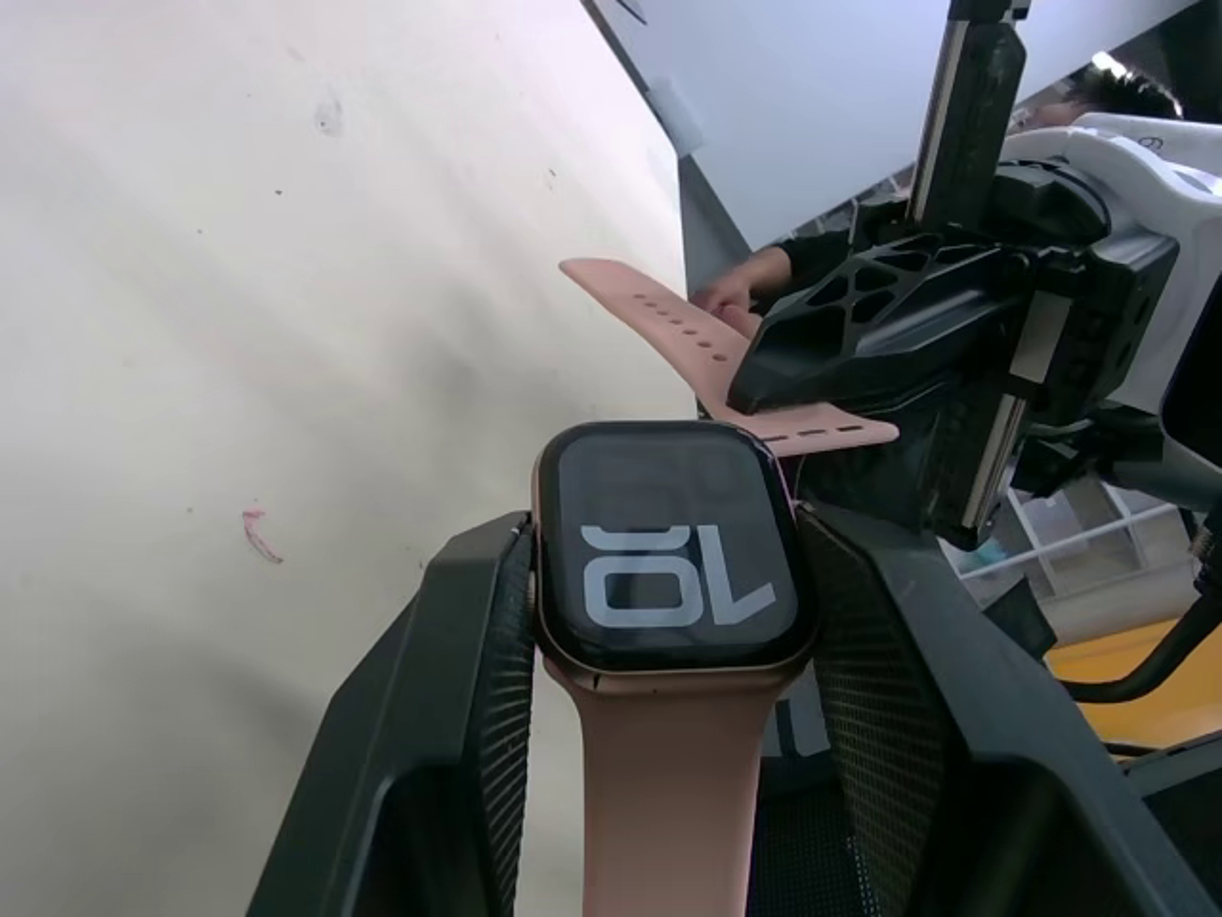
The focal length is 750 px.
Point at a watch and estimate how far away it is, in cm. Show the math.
Pixel: (673, 591)
Edge pixels: (549, 671), (801, 667)
Size in pixels = √((801 - 549)² + (671 - 667)²) = 252 px
Actual size ≈ 2.9 cm
Depth = focal length · actual size / size in pixels = 750 · 2.9 / 252 = 8.6 cm
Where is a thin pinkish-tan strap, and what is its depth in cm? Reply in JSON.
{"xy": [707, 352], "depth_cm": 12.9}
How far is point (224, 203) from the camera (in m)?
0.15
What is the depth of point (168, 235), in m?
0.14
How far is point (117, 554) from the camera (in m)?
0.11
